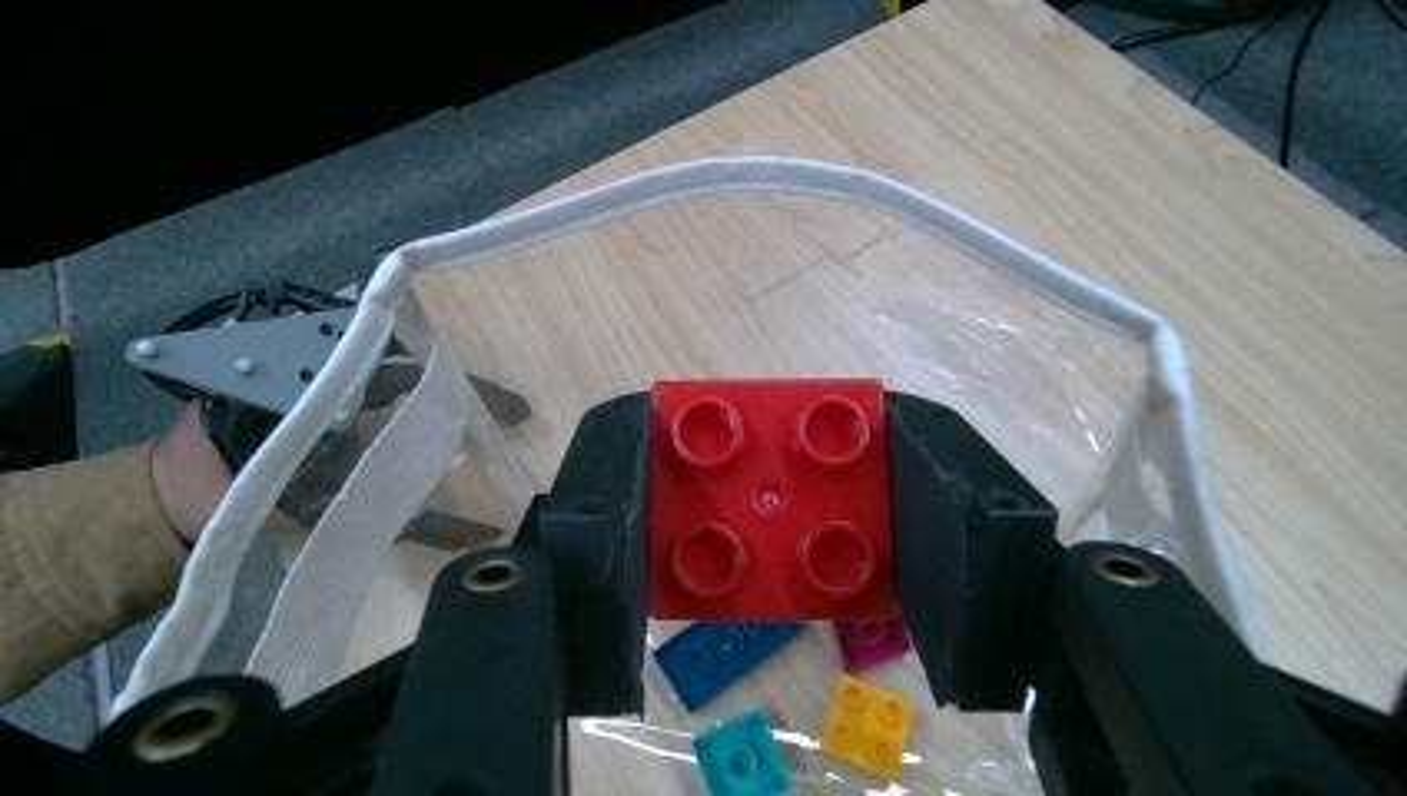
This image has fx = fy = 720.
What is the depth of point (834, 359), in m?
0.40
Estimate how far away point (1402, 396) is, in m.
0.35
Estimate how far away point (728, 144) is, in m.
0.48
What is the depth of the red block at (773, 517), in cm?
9.9
